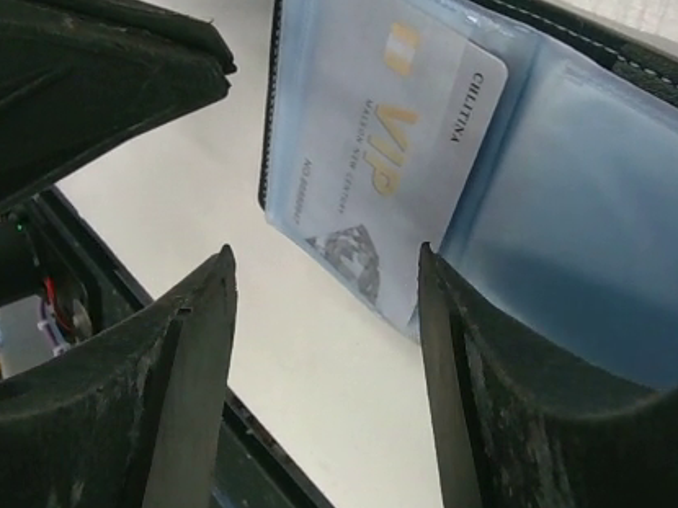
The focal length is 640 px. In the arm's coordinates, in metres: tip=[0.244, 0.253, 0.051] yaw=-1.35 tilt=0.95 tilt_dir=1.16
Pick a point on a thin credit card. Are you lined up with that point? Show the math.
Thin credit card: pixel (404, 93)
Going straight down, the gripper lands at: (409, 232)
Error right in the picture ≈ -0.001 m
Error up in the picture ≈ 0.036 m
Picture right, in the arm's axes = (cos(yaw), sin(yaw)) = (cos(-1.35), sin(-1.35)) = (0.219, -0.976)
Picture up, in the arm's axes = (-sin(yaw), cos(yaw)) = (0.976, 0.219)
Move = error right · picture right + error up · picture up = -0.001 · (0.219, -0.976) + 0.036 · (0.976, 0.219) = (0.035, 0.009) m
New position = tip + move = (0.244, 0.253) + (0.035, 0.009) = (0.279, 0.262) m
Length of the move = √(0.035² + 0.009²) = 0.036 m
Lined up (within 0.02 m)? 0.036 ≥ 0.02, so no
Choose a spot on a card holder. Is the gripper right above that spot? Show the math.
Card holder: pixel (665, 245)
Going straight down, the gripper lands at: (409, 232)
Error right in the picture ≈ 0.062 m
Error up in the picture ≈ 0.018 m (measured parallel to the ground, though from here the point appears below the landing spot)
Picture right, in the arm's axes = (cos(yaw), sin(yaw)) = (cos(-1.35), sin(-1.35)) = (0.219, -0.976)
Picture up, in the arm's axes = (-sin(yaw), cos(yaw)) = (0.976, 0.219)
Move = error right · picture right + error up · picture up = 0.062 · (0.219, -0.976) + 0.018 · (0.976, 0.219) = (0.031, -0.057) m
New position = tip + move = (0.244, 0.253) + (0.031, -0.057) = (0.275, 0.196) m
Length of the move = √(0.031² + (-0.057)²) = 0.065 m
Lined up (within 0.02 m)? 0.065 ≥ 0.02, so no
